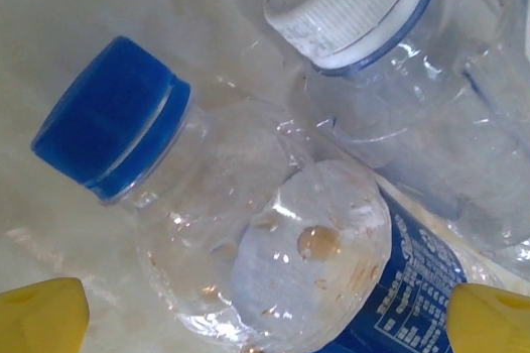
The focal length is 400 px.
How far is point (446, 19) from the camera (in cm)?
7.6
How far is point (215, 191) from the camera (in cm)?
8.3
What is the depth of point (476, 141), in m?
0.095
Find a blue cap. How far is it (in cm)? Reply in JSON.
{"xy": [116, 119], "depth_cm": 7.1}
